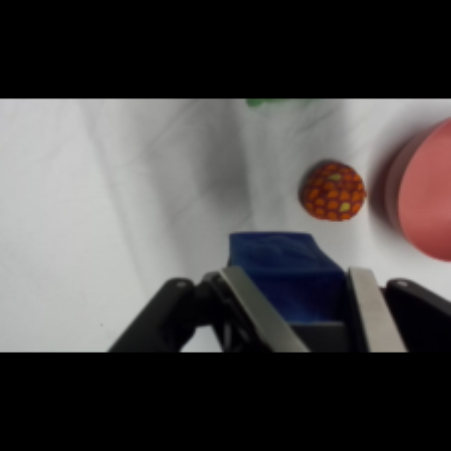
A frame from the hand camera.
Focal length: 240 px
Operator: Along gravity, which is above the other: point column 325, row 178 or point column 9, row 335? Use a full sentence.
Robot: Of point column 325, row 178 and point column 9, row 335, point column 325, row 178 is higher.
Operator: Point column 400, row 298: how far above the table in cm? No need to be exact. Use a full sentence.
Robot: Relative to the table, the height of point column 400, row 298 is 24 cm.
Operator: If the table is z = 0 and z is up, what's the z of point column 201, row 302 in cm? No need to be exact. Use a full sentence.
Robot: Point column 201, row 302 is 23 cm above the table.
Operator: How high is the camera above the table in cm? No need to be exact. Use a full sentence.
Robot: The camera is 33 cm above the table.
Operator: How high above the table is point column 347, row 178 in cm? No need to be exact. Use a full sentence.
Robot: Relative to the table, the height of point column 347, row 178 is 4 cm.
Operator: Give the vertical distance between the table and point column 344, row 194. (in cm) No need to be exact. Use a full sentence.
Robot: Relative to the table, the height of point column 344, row 194 is 5 cm.
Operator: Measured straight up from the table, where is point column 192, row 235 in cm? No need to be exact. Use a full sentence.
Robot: Point column 192, row 235 is 0 cm above the table.
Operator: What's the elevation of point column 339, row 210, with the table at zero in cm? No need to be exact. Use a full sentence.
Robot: Relative to the table, the height of point column 339, row 210 is 5 cm.
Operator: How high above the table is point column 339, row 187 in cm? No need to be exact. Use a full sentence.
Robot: Point column 339, row 187 is 5 cm above the table.
